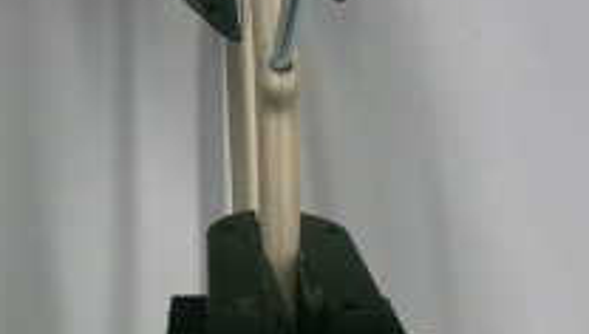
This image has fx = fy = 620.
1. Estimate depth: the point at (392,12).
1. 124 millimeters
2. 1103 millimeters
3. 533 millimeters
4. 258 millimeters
4
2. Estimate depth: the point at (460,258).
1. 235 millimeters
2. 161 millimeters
1
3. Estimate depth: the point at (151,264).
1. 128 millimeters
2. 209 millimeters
2
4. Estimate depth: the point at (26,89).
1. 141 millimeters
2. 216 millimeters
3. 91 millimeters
2
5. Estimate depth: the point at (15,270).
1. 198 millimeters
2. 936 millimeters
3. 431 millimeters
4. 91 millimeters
1
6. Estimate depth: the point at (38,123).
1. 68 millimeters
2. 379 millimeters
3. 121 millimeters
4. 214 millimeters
4
